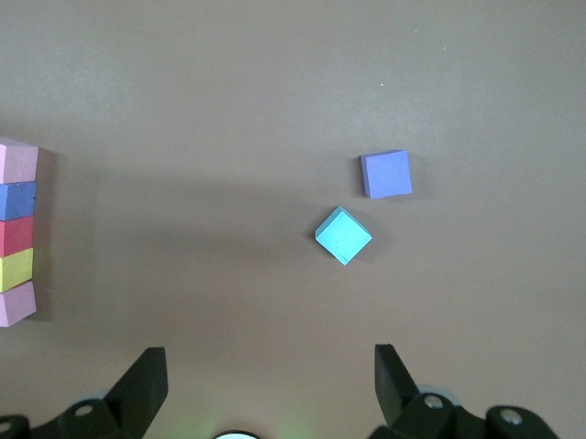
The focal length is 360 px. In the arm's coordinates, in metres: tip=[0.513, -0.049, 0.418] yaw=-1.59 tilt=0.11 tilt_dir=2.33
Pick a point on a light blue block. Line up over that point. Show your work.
Light blue block: pixel (341, 233)
Where the gripper would land: (307, 207)
Error right in the image ~ 0.052 m
Error up in the image ~ -0.031 m
Image right, in the arm's axes = (cos(yaw), sin(yaw)) = (cos(-1.59), sin(-1.59)) = (-0.019, -1.000)
Image up, in the arm's axes = (-sin(yaw), cos(yaw)) = (1.000, -0.019)
Move = error right * image right + error up * image up = 0.052 * (-0.019, -1.000) + (-0.031) * (1.000, -0.019) = (-0.032, -0.051) m
Goal = tip + move = (0.513, -0.049) + (-0.032, -0.051) = (0.481, -0.100) m
Distance to move = sqrt((-0.032)**2 + (-0.051)**2) = 0.060 m
Lined up already (within 0.02 m)? 0.060 >= 0.02, so no
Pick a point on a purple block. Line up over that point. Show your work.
Purple block: pixel (385, 169)
Where the gripper would land: (307, 207)
Error right in the image ~ 0.114 m
Error up in the image ~ 0.063 m
Image right, in the arm's axes = (cos(yaw), sin(yaw)) = (cos(-1.59), sin(-1.59)) = (-0.019, -1.000)
Image up, in the arm's axes = (-sin(yaw), cos(yaw)) = (1.000, -0.019)
Move = error right * image right + error up * image up = 0.114 * (-0.019, -1.000) + 0.063 * (1.000, -0.019) = (0.061, -0.115) m
Goal = tip + move = (0.513, -0.049) + (0.061, -0.115) = (0.574, -0.164) m
Distance to move = sqrt(0.061**2 + (-0.115)**2) = 0.130 m
Lined up already (within 0.02 m)? 0.130 >= 0.02, so no
